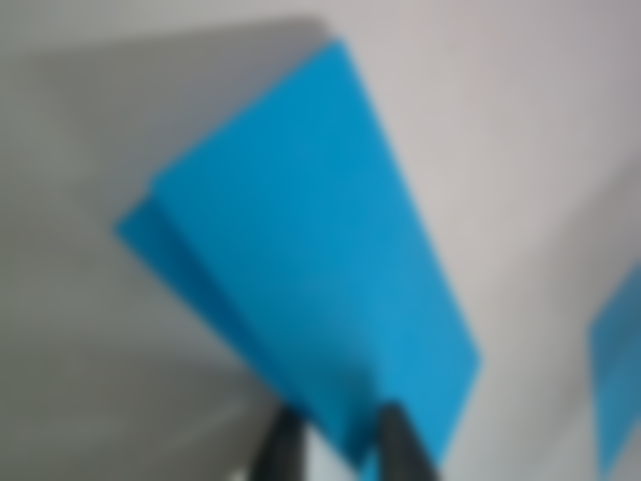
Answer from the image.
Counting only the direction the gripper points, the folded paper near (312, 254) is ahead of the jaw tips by 12 millimetres.
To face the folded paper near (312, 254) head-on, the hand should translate 7 millimetres to the left and 39 millimetres up.
